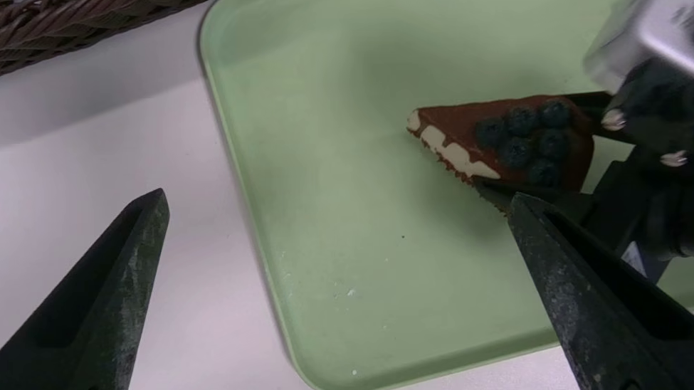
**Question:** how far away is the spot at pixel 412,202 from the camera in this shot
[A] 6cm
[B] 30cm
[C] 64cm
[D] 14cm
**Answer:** B

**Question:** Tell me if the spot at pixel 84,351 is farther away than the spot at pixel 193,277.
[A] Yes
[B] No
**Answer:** B

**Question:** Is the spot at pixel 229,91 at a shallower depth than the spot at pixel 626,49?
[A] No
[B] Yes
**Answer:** A

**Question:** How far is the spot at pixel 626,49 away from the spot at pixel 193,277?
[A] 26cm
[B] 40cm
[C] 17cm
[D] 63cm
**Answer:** A

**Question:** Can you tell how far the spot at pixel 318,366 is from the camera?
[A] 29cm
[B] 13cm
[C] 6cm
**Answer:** A

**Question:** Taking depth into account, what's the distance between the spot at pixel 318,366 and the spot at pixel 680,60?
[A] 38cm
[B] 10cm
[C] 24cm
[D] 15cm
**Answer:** C

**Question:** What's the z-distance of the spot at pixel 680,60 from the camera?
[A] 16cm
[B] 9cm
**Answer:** A

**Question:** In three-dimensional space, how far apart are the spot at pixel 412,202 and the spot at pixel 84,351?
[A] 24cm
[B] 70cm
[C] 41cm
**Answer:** A

